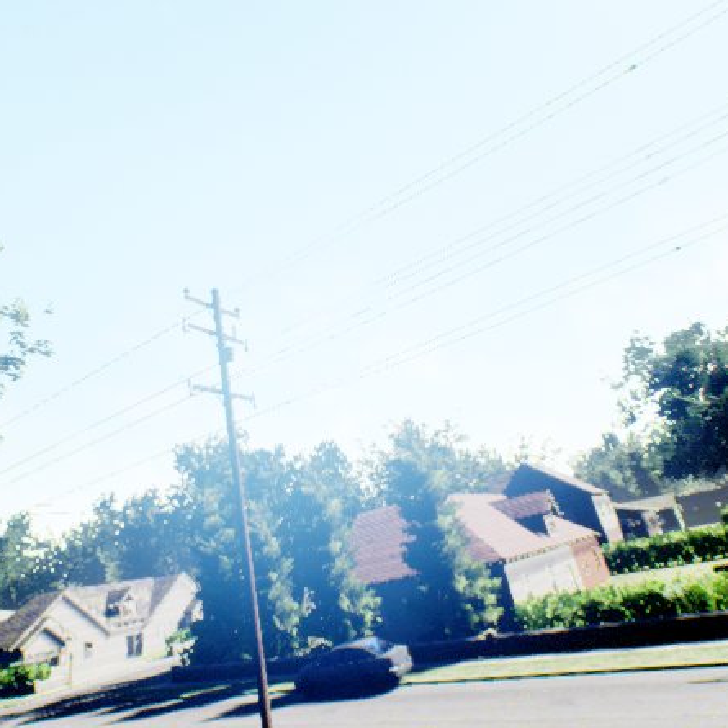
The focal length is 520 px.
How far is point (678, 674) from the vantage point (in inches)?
648

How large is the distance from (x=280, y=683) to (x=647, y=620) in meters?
15.9

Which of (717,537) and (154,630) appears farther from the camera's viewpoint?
(154,630)

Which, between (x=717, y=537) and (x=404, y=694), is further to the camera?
(x=717, y=537)

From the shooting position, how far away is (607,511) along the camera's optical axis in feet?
195

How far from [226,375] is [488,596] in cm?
1740

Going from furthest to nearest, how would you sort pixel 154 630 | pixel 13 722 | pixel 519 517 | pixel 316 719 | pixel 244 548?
pixel 154 630 → pixel 519 517 → pixel 13 722 → pixel 316 719 → pixel 244 548

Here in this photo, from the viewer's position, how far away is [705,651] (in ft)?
58.8

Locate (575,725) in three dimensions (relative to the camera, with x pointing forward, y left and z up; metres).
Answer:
(13.66, -4.91, -8.64)

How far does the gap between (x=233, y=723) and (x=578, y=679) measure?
39.4 ft

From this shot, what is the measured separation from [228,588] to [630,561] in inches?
1398

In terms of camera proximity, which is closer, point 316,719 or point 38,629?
point 316,719

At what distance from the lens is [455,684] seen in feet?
64.5

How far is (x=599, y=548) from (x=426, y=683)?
36.3 meters

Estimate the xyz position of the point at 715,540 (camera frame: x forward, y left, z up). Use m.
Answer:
(46.40, -27.77, -14.09)

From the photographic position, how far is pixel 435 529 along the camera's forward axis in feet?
87.2

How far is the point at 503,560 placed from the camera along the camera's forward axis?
27171 mm

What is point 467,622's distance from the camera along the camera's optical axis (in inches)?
943

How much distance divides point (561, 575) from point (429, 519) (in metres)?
13.9

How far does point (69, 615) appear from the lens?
167 ft

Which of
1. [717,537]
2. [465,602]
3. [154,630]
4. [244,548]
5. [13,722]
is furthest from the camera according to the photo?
[154,630]

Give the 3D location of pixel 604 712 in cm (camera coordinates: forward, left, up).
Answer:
(1424, -582, -864)

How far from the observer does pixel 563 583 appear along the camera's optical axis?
115ft
